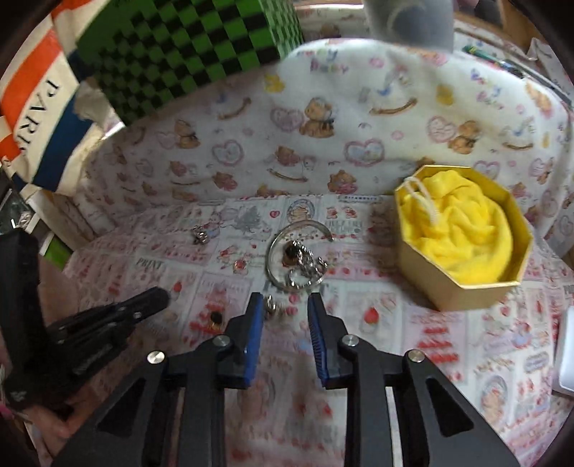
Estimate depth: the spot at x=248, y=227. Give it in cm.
about 22.1 centimetres
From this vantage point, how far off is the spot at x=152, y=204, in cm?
about 30.3 centimetres
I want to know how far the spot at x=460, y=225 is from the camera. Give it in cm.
about 13.9 centimetres
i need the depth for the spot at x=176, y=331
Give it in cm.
about 16.8 centimetres
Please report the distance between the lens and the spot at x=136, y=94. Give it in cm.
about 12.8 centimetres
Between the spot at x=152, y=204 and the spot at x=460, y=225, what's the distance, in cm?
about 39.6 centimetres
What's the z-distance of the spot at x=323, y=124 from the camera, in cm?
about 15.9 centimetres
